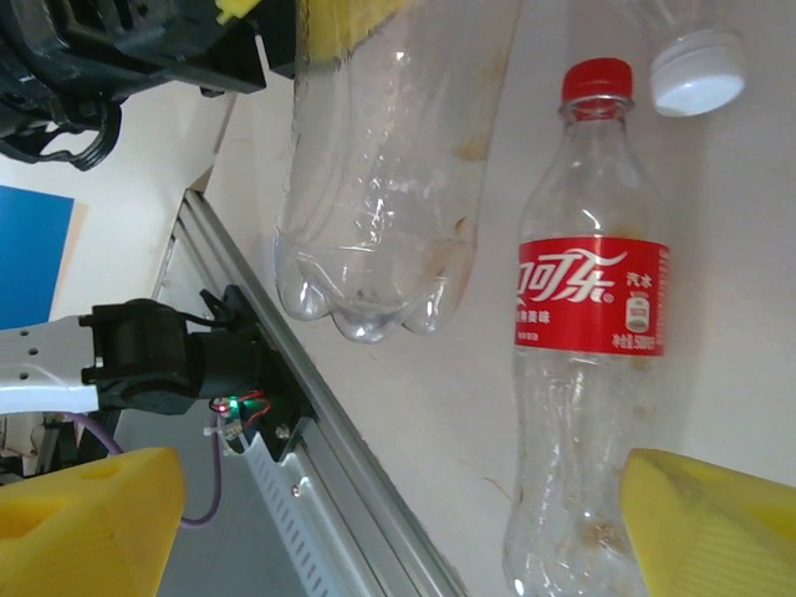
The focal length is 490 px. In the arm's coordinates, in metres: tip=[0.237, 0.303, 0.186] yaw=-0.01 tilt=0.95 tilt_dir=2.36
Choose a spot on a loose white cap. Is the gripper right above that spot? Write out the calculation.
Loose white cap: at (699, 71)
Going straight down, the gripper lands at: (679, 412)
Gap right in the image ~ 0.028 m
Gap up in the image ~ 0.129 m
Image right, in the arm's axes = (cos(yaw), sin(yaw)) = (cos(-0.01), sin(-0.01)) = (1.000, -0.010)
Image up, in the arm's axes = (-sin(yaw), cos(yaw)) = (0.010, 1.000)
Move = gap right * image right + gap up * image up = 0.028 * (1.000, -0.010) + 0.129 * (0.010, 1.000) = (0.029, 0.129) m
Goal = tip + move = (0.237, 0.303) + (0.029, 0.129) = (0.266, 0.432) m
Length of the move = sqrt(0.029**2 + 0.129**2) = 0.132 m
Lined up (within 0.02 m)? 0.132 >= 0.02, so no
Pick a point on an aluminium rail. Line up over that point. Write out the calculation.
Aluminium rail: at (323, 435)
Going straight down, the gripper lands at: (679, 412)
Gap right in the image ~ -0.268 m
Gap up in the image ~ -0.039 m
Image right, in the arm's axes = (cos(yaw), sin(yaw)) = (cos(-0.01), sin(-0.01)) = (1.000, -0.010)
Image up, in the arm's axes = (-sin(yaw), cos(yaw)) = (0.010, 1.000)
Move = gap right * image right + gap up * image up = -0.268 * (1.000, -0.010) + (-0.039) * (0.010, 1.000) = (-0.268, -0.036) m
Goal = tip + move = (0.237, 0.303) + (-0.268, -0.036) = (-0.031, 0.267) m
Length of the move = sqrt((-0.268)**2 + (-0.036)**2) = 0.270 m
Lined up already (within 0.02 m)? 0.270 >= 0.02, so no
